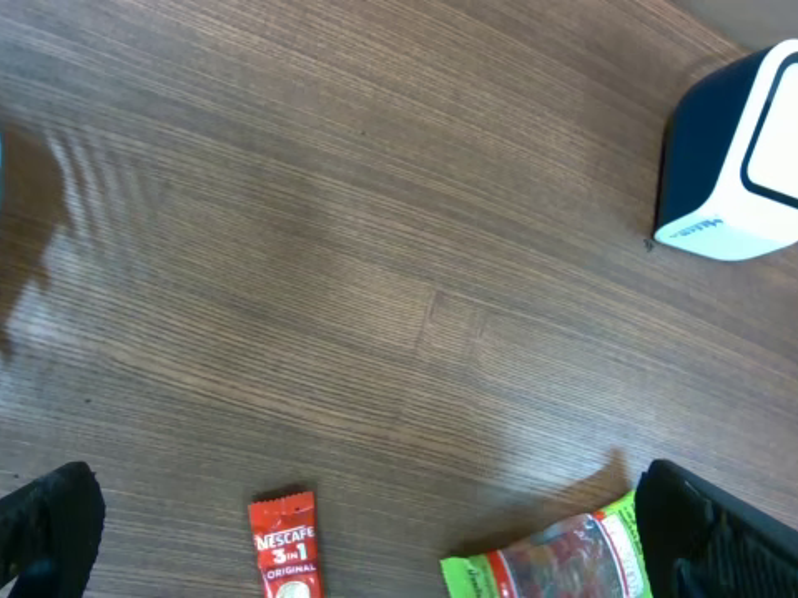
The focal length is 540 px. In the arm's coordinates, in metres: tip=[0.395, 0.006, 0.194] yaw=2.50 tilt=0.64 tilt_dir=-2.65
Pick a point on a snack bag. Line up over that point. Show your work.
Snack bag: pixel (283, 517)
Going straight down, the gripper lands at: (255, 405)
Error right in the image ~ 0.016 m
Error up in the image ~ -0.058 m
Image right, in the arm's axes = (cos(yaw), sin(yaw)) = (cos(2.50), sin(2.50)) = (-0.801, 0.598)
Image up, in the arm's axes = (-sin(yaw), cos(yaw)) = (-0.598, -0.801)
Move = error right * image right + error up * image up = 0.016 * (-0.801, 0.598) + (-0.058) * (-0.598, -0.801) = (0.022, 0.056) m
New position = tip + move = (0.395, 0.006) + (0.022, 0.056) = (0.417, 0.062) m
Distance to move = sqrt(0.022**2 + 0.056**2) = 0.060 m
Lined up already (within 0.02 m)? 0.060 >= 0.02, so no
